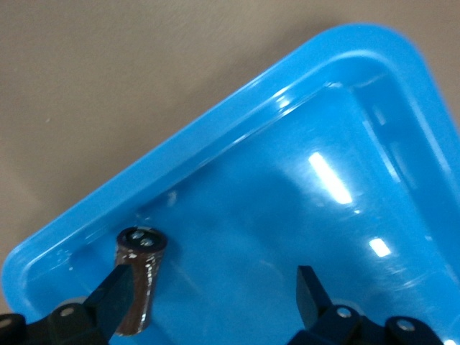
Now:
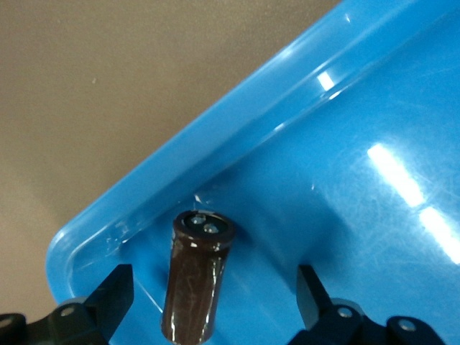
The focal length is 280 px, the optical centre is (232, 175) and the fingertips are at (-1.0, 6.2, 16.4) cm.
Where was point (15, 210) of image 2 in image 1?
out of view
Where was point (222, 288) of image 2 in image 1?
[158, 288]
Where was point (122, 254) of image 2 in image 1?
[72, 264]
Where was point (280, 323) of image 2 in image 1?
[210, 314]
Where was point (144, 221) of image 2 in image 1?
[91, 236]
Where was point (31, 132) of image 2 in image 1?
out of view
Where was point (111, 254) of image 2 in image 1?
[61, 264]
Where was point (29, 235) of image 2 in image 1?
out of view
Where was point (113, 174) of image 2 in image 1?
[66, 200]
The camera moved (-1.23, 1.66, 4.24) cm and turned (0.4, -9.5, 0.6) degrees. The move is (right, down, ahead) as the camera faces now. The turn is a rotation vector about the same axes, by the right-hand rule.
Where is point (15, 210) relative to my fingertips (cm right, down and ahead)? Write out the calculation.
In image 1: out of view, so can't triangulate
Depth by eye ~ 17.4 cm
Right of the camera ~ -13.7 cm
Down from the camera ~ 2.2 cm
From the fingertips = (right, down, depth) - fingertips = (-13.7, 2.2, 17.4) - (-1.0, 6.2, 16.4) = (-12.7, -4.0, 1.0) cm
Is that point where the fingertips would close? no
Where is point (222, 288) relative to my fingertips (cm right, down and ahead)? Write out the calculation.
In image 1: (158, 288)
Lens distortion: small
Without the rotation = (158, 288) rotated by (-0.4, 9.5, -0.6) degrees = (207, 288)
Shift in x = 207 - 222 = -15 px
Pixels from centre = 207 - 232 = -25 px
Depth = (focal length * move right - pixels from centre * move ahead) / shift = (280 * (-1.23) - (-25) * 4.24) / (-15) = (-344.4 - (-106)) / (-15) = -238.4 / (-15) = 15.9 cm
Right of the camera = (x - centre x) * depth / focal length = (222 - 232) * 15.9 / 280 = -0.6 cm
Down from the camera = (y - centre y) * depth / focal length = (288 - 175) * 15.9 / 280 = 6.4 cm
From the fingertips = (right, down, depth) - fingertips = (-0.6, 6.4, 15.9) - (-1.0, 6.2, 16.4) = (0.4, 0.2, -0.5) cm
Is that point where the fingertips would close? yes
